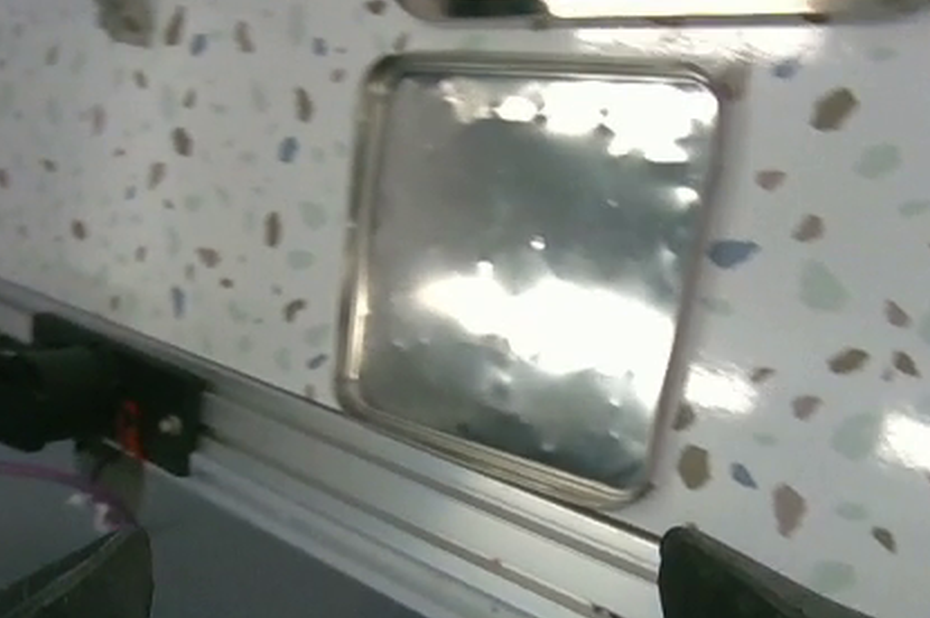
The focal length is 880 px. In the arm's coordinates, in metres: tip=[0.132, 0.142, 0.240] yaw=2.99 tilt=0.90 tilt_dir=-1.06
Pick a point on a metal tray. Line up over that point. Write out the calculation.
Metal tray: pixel (532, 200)
Going straight down, the gripper lands at: (795, 380)
Offset right in the image ~ -0.120 m
Offset up in the image ~ 0.071 m
Image right, in the arm's axes = (cos(yaw), sin(yaw)) = (cos(2.99), sin(2.99)) = (-0.989, 0.151)
Image up, in the arm's axes = (-sin(yaw), cos(yaw)) = (-0.151, -0.989)
Move = offset right * image right + offset up * image up = -0.120 * (-0.989, 0.151) + 0.071 * (-0.151, -0.989) = (0.108, -0.088) m
New position = tip + move = (0.132, 0.142) + (0.108, -0.088) = (0.240, 0.054) m
Length of the move = sqrt(0.108**2 + (-0.088)**2) = 0.139 m
Lined up before moving (within 0.02 m)? 0.139 >= 0.02, so no
